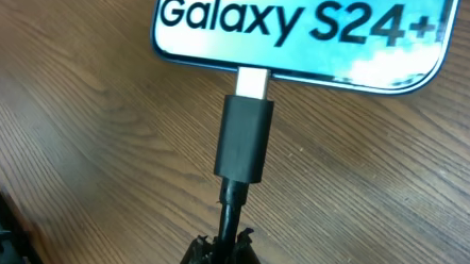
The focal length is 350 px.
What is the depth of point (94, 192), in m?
0.40
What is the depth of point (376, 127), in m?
0.29
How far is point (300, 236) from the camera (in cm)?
29.3
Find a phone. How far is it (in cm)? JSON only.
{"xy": [331, 12], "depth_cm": 8.0}
